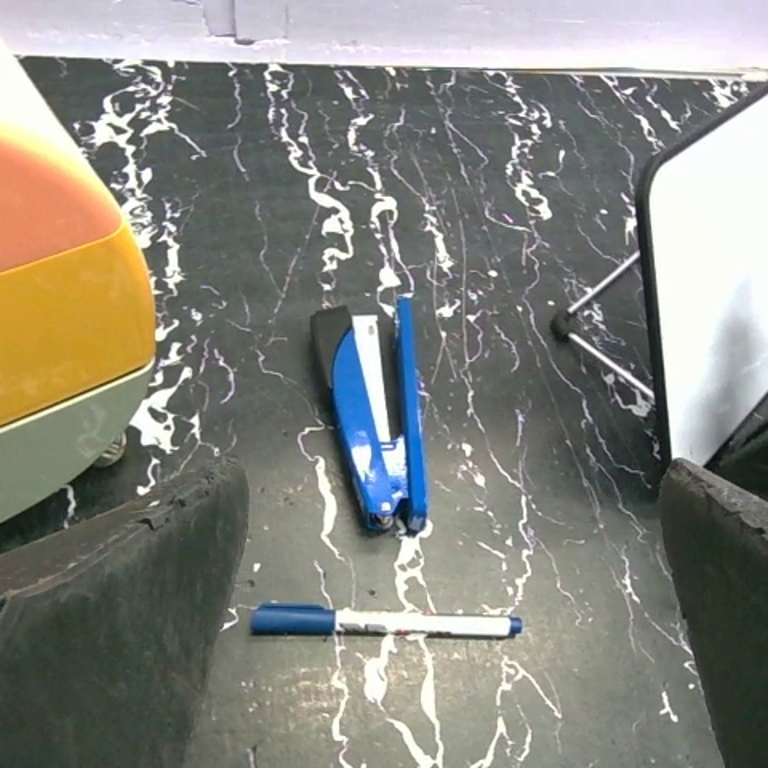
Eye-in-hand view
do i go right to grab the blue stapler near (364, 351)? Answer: no
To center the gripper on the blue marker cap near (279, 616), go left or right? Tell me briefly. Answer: Pretty sure it's left.
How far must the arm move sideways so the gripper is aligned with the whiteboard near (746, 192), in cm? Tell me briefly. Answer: 16.1 centimeters to the right.
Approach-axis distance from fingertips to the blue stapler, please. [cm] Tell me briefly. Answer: It's 20.9 centimeters.
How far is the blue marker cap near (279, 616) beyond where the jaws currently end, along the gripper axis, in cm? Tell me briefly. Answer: 5.2 centimeters.
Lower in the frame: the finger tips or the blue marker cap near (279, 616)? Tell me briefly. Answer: In the frame, the blue marker cap near (279, 616) appears lower than the finger tips.
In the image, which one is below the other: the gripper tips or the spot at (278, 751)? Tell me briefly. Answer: The spot at (278, 751) appears below the gripper tips in the image.
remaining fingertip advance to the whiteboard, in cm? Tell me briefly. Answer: Around 25.0 centimeters to go.
